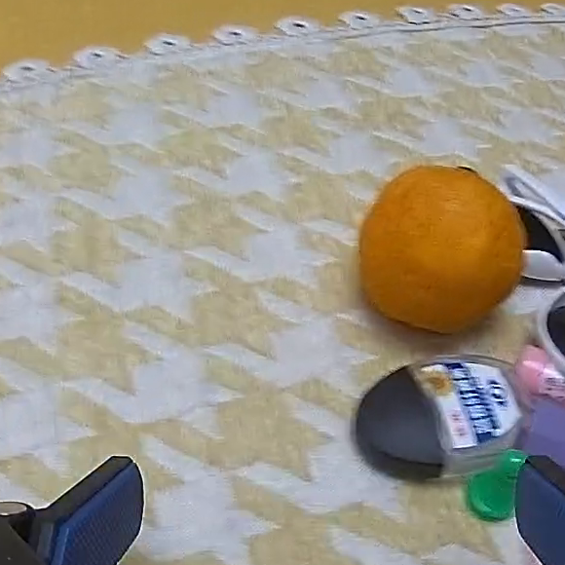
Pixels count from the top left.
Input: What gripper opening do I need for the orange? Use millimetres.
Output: 50
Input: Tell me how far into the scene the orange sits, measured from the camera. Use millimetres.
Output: 210
